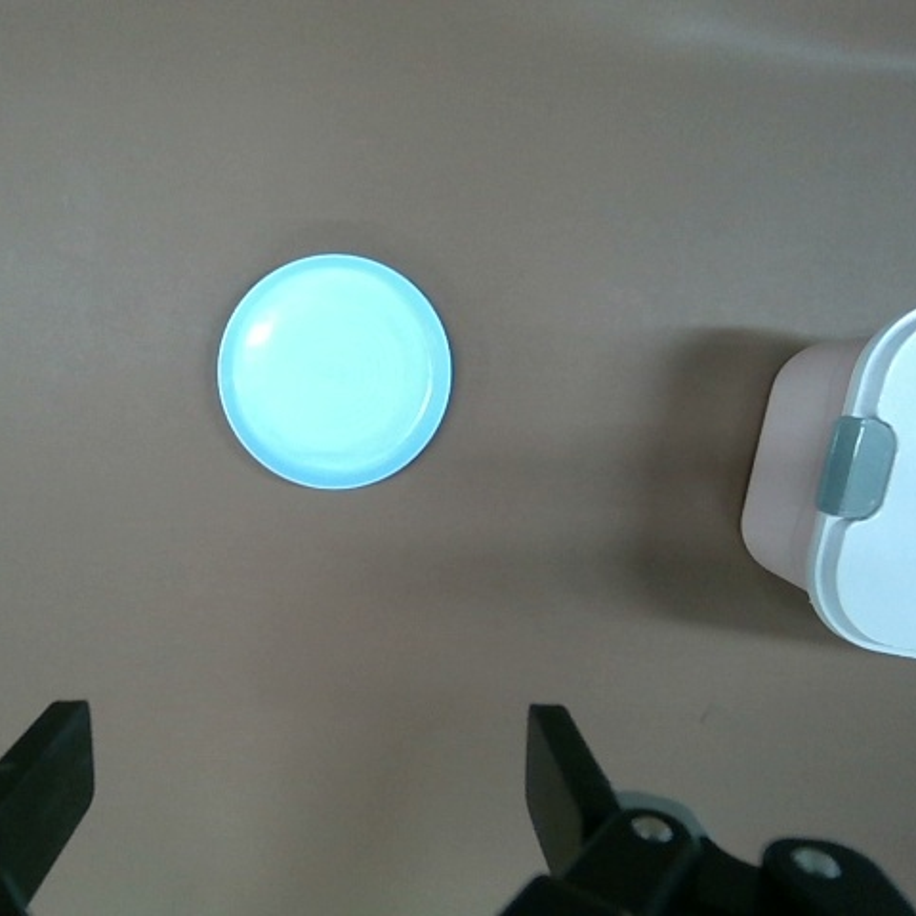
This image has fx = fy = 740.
<question>Can I get the width of the blue plate? Give it in mm.</question>
<answer>186</answer>
<question>Camera distance of the blue plate? Give it in mm.</question>
<answer>600</answer>
